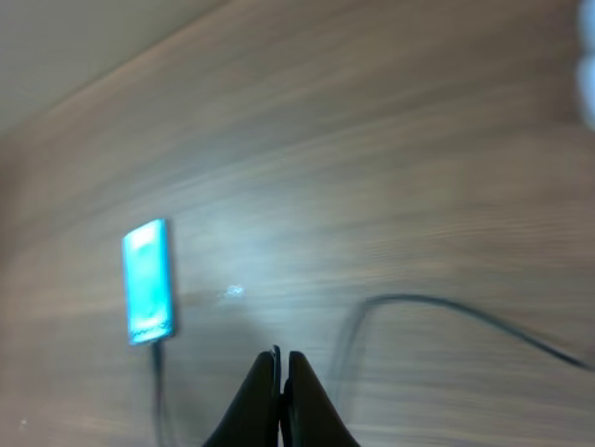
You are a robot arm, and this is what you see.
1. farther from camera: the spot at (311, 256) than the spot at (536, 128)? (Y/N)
Y
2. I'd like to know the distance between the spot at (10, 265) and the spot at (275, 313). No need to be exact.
about 55 centimetres
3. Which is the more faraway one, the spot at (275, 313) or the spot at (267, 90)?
the spot at (267, 90)
